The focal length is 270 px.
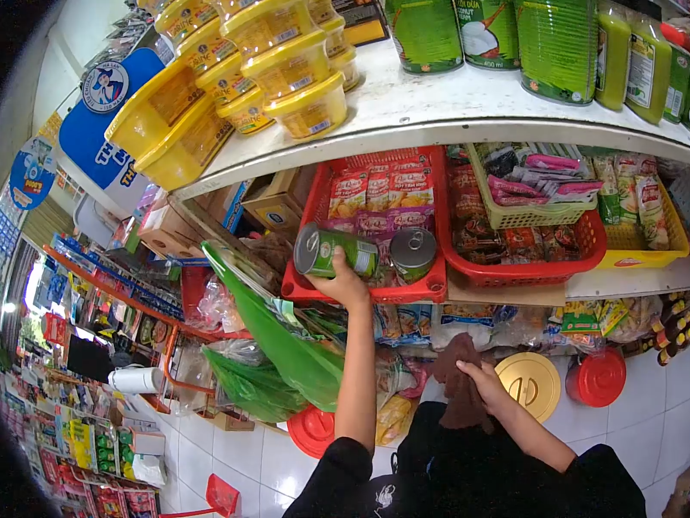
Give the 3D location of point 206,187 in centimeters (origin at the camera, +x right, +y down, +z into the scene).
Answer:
(-17.7, -8.8, 29.4)

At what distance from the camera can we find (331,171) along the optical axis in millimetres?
719

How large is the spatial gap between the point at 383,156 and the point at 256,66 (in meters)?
0.60

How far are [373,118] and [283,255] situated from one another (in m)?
0.38

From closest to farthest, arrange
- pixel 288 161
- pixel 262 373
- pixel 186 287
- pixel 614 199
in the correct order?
pixel 288 161
pixel 614 199
pixel 262 373
pixel 186 287

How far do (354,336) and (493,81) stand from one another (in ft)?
1.21

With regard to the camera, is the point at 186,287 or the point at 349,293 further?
the point at 186,287

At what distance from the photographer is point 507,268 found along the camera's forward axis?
37.3 centimetres

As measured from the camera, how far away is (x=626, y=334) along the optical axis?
467 mm

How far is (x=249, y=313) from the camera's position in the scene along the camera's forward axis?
500mm

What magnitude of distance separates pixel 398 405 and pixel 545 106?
3.758 feet

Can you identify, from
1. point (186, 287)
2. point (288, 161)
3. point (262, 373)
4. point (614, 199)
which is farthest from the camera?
point (186, 287)

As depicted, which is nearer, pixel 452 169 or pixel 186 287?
pixel 452 169

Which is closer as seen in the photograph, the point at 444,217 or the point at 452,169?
the point at 444,217

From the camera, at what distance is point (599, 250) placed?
290 mm

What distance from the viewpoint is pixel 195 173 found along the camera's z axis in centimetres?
27.9

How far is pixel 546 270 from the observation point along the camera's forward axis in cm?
35.1

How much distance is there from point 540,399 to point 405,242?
888mm

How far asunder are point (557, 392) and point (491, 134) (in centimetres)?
104.3

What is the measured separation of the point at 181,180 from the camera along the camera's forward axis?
26.5 cm

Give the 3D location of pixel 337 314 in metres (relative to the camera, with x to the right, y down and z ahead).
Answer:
(-0.016, 0.102, 0.493)

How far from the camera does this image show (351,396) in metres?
0.35

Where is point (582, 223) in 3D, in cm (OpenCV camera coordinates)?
(43.5, -6.9, 34.4)
